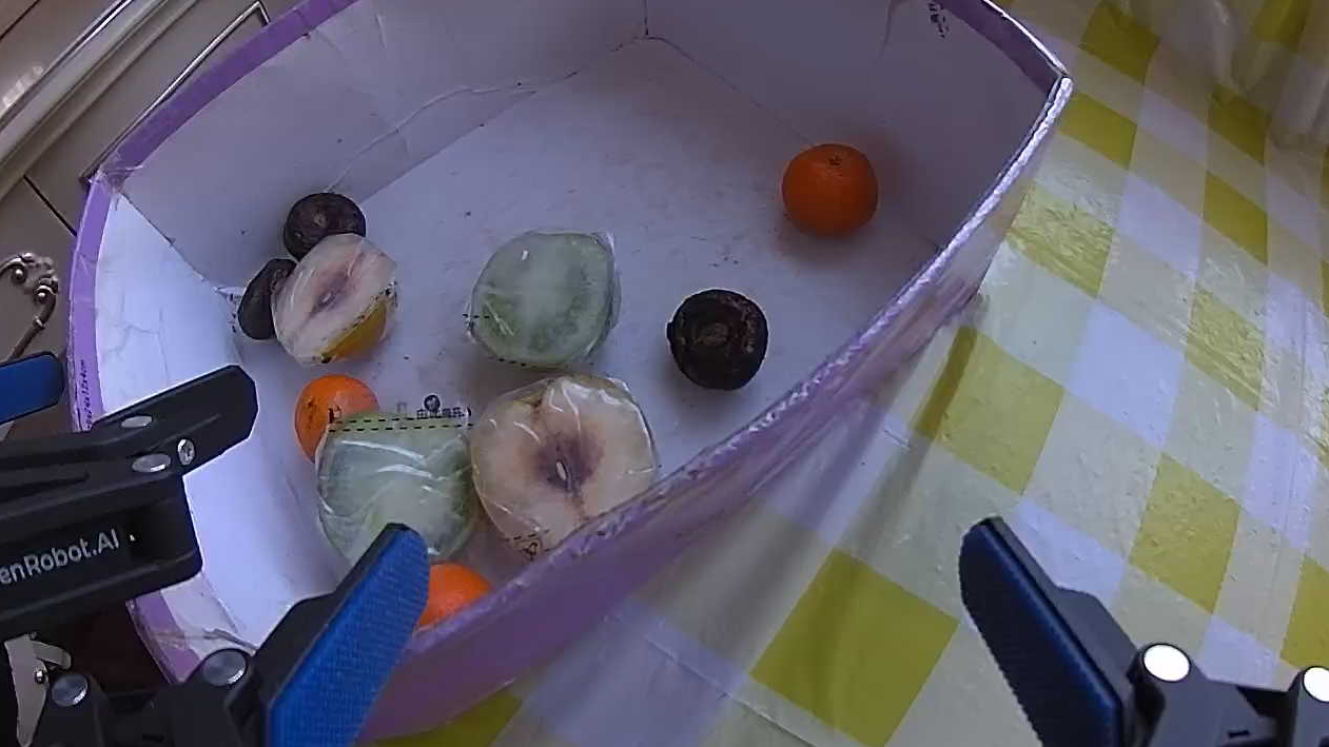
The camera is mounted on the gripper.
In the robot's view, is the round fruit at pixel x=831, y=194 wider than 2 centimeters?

yes

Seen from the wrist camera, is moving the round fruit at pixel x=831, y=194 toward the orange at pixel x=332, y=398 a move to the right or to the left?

left

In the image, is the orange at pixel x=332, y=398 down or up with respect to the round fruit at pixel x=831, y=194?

down

